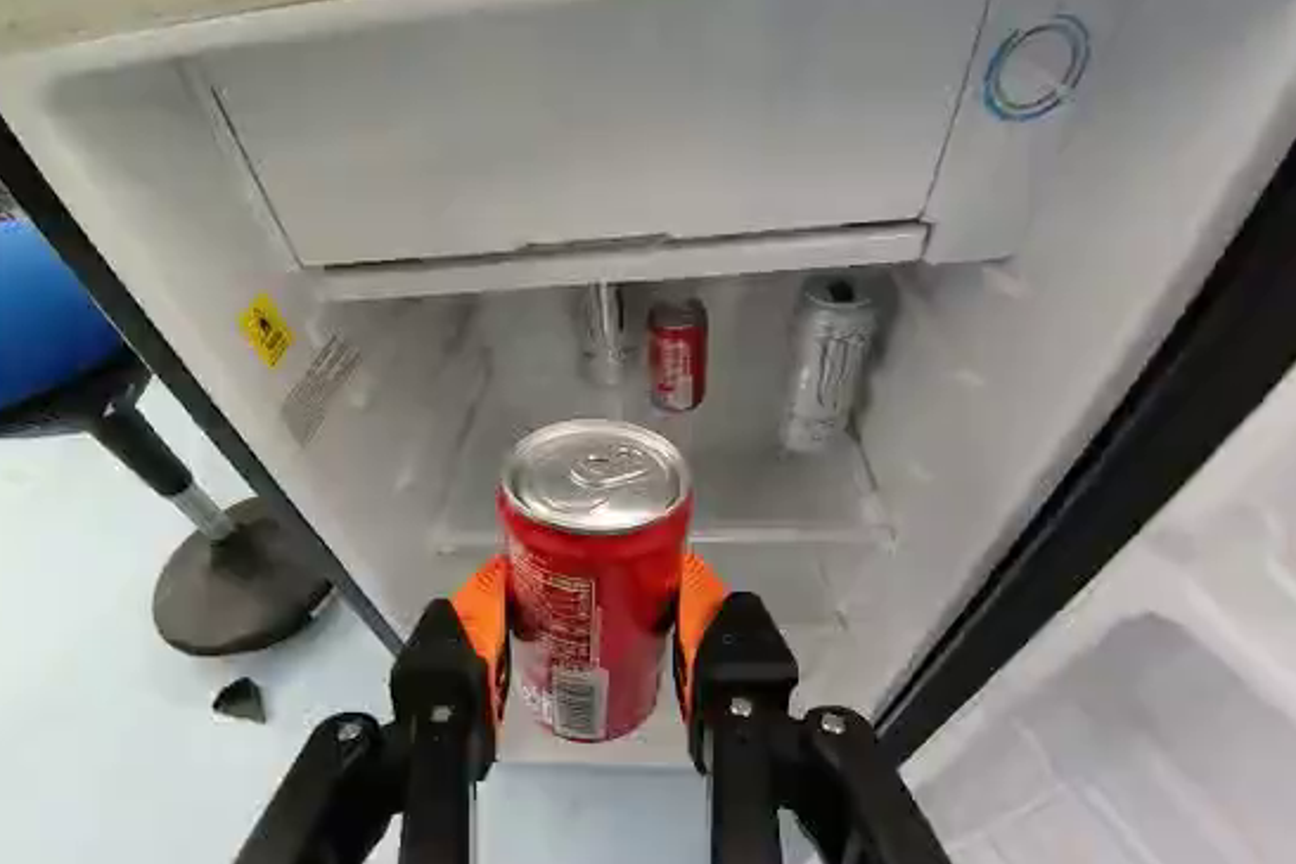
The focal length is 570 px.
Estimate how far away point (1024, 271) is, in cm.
28.9
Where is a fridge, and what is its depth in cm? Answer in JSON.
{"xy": [1041, 129], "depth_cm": 24.9}
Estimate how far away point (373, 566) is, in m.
0.41
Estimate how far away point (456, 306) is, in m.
0.56
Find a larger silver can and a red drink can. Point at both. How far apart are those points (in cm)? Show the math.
Larger silver can: pixel (832, 327), depth ≈ 43.0 cm
Red drink can: pixel (579, 607), depth ≈ 13.0 cm
Gap in the image plane ≈ 23.5 cm
Depth gap = 43.0 - 13.0 = 30.0 cm
Total distance = sqrt(gap in the image plane^2 + depth gap^2) = sqrt(23.5^2 + 30.0^2) = 38.1 cm
